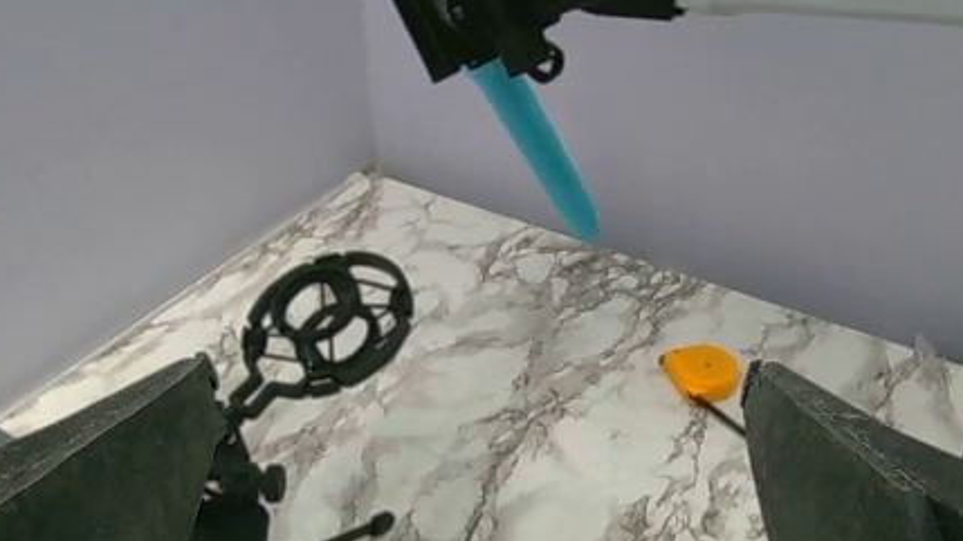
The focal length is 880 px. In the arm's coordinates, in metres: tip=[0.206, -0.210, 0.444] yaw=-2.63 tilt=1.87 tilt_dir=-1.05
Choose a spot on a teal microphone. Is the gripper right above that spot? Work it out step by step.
Teal microphone: at (512, 97)
Where the gripper would land: below the image
Error right in the image: about 0.004 m
Error up in the image: about 0.407 m
Image right, in the arm's axes = (cos(yaw), sin(yaw)) = (cos(-2.63), sin(-2.63)) = (-0.872, -0.490)
Image up, in the arm's axes = (-sin(yaw), cos(yaw)) = (0.490, -0.872)
Move = error right * image right + error up * image up = 0.004 * (-0.872, -0.490) + 0.407 * (0.490, -0.872) = (0.196, -0.357) m
Target = tip + move = (0.206, -0.210) + (0.196, -0.357) = (0.402, -0.567) m
Length of the move = sqrt(0.196^2 + (-0.357)^2) = 0.407 m
Lined up (within 0.02 m)? 0.407 >= 0.02, so no
